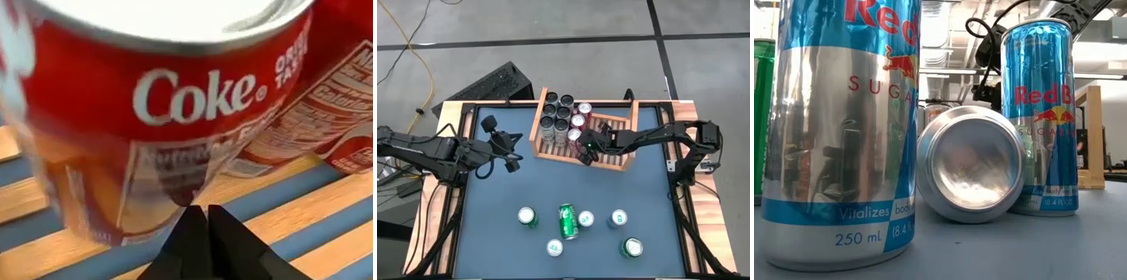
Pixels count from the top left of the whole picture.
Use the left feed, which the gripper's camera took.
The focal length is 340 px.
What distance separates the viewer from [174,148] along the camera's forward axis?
6.3cm

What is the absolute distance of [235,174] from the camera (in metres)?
0.170

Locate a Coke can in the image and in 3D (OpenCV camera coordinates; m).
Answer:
(150, 97), at (-0.005, -0.006, 0.052)

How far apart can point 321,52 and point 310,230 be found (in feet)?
0.379

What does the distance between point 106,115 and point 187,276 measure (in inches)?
1.25

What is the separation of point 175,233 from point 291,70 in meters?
0.044

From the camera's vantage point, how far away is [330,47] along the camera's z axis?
86 millimetres

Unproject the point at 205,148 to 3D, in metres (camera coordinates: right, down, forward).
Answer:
(0.004, 0.002, 0.066)

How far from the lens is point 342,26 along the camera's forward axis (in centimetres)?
8.0

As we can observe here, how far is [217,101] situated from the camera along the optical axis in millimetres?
56

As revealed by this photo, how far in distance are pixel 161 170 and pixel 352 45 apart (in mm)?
54

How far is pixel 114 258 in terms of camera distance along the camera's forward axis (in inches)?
5.80

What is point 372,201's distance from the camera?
0.635 feet

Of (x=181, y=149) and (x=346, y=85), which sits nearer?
(x=181, y=149)

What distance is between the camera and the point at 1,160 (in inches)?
5.83

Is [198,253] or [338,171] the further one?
[338,171]

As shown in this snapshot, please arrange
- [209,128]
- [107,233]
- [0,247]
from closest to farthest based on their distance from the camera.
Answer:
1. [209,128]
2. [107,233]
3. [0,247]

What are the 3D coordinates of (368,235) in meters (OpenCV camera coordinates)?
(0.097, 0.051, 0.183)
